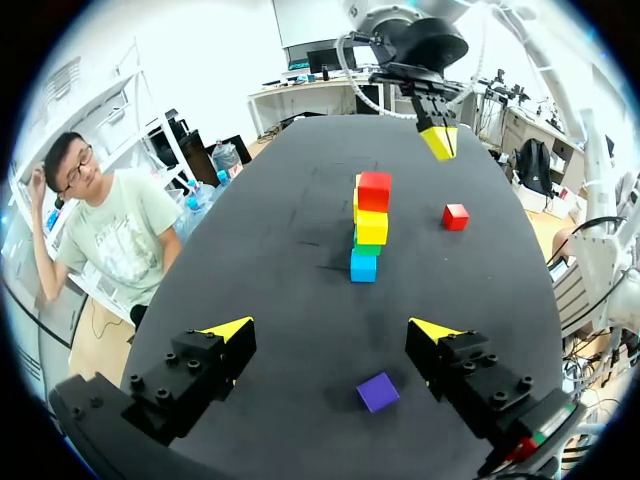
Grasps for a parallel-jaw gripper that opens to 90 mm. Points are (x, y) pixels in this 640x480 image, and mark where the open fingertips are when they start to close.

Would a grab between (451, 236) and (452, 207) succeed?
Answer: Yes

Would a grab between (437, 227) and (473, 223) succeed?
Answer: Yes

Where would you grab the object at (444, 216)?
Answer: [[434, 224], [471, 218]]

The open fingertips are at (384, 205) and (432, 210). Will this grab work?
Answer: No

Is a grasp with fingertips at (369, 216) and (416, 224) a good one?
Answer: No

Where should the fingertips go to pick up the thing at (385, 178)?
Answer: [[346, 212], [397, 217]]

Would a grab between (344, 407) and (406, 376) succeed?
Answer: Yes

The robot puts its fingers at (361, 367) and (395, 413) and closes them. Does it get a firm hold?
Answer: Yes

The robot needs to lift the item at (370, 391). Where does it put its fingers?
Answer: [[353, 404], [398, 379]]

